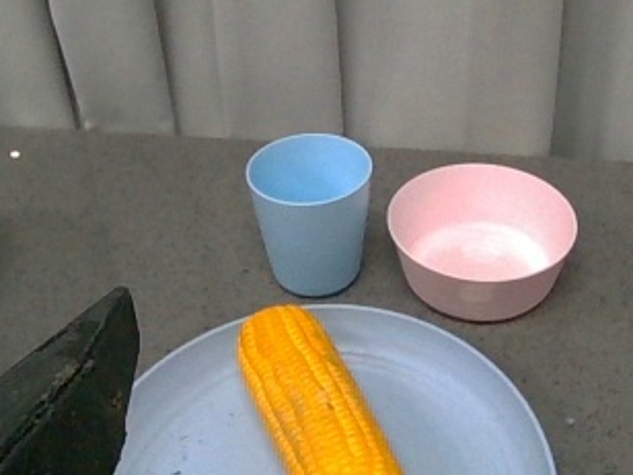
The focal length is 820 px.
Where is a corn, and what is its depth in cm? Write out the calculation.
Pixel: (327, 434)
Opposite edges: (286, 470), (376, 425)
Size in pixels = sqrt((376 - 286)^2 + (470 - 425)^2) = 101 px
True size ≈ 4.6 cm
Distance = focal length * true size / size in pixels = 820 * 4.6 / 101 = 37.3 cm
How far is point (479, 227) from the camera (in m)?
0.574
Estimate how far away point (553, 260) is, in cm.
52.0
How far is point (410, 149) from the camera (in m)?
0.679
